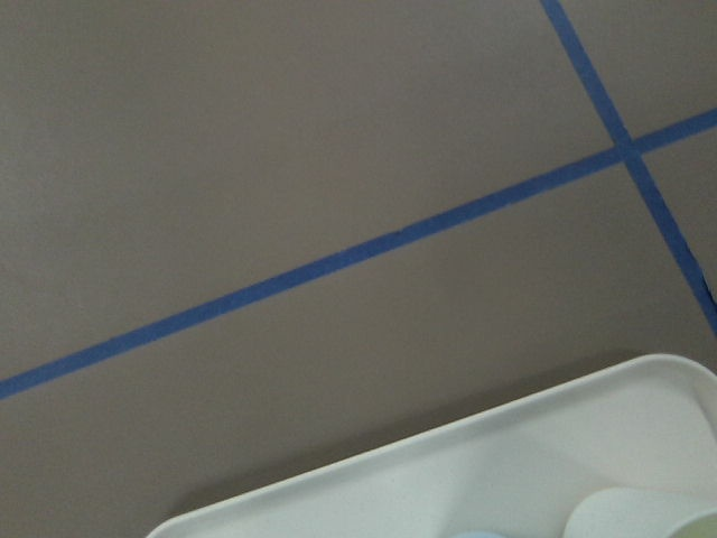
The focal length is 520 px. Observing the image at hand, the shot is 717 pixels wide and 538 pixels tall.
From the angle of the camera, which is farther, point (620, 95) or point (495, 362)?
point (620, 95)

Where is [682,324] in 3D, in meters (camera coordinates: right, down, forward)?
(0.167, 0.027, 0.267)

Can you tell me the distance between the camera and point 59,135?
1.027ft

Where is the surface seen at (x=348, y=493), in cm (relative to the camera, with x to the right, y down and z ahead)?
(-0.5, 11.2, 26.3)

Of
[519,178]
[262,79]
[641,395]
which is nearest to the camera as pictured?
[641,395]

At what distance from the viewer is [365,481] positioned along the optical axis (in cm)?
26.3

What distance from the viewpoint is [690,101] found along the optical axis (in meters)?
0.288

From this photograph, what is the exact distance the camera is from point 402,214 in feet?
0.947

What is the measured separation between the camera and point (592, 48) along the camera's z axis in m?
0.298

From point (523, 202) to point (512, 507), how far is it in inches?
6.19

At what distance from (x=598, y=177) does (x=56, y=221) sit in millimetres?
309

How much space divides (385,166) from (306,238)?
6.1 centimetres

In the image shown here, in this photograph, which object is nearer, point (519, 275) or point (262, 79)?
point (519, 275)

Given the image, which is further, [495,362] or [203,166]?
[203,166]

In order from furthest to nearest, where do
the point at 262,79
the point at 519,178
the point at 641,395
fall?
the point at 262,79, the point at 519,178, the point at 641,395

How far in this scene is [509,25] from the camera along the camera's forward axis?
305 millimetres

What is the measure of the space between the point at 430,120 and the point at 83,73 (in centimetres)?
21.5

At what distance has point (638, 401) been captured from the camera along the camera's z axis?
0.260 meters

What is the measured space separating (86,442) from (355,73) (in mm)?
255

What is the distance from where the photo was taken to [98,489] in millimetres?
274

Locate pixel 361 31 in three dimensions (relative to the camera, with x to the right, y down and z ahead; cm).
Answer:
(0.1, -14.3, 31.1)

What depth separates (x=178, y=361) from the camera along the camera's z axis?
28.3cm

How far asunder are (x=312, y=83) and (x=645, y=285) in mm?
216
